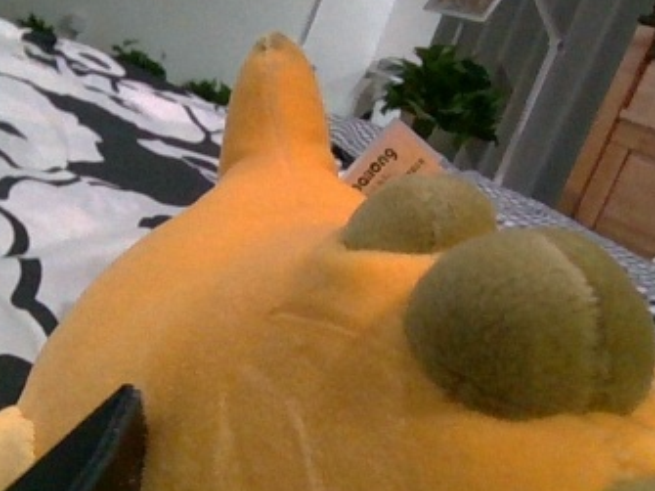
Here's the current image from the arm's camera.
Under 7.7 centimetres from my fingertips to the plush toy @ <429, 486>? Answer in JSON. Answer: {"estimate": true}
